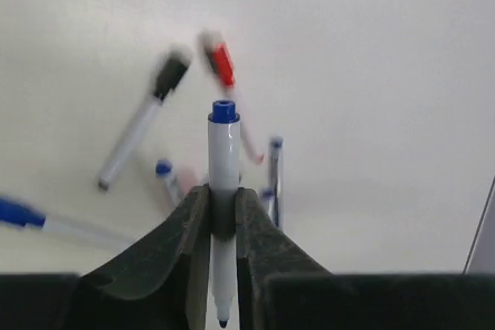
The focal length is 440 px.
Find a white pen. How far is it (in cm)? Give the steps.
Location: (174, 68)
Edge pixels: (101, 189), (182, 55)
Apparent size = √((182 - 101)² + (189 - 55)²) = 157 px
Actual size ≈ 10.7 cm
Depth = focal length · actual size / apparent size = 440 · 10.7 / 157 = 30.0 cm
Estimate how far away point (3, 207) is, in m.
0.265
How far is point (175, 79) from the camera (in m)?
0.300
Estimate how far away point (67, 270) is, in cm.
30.3
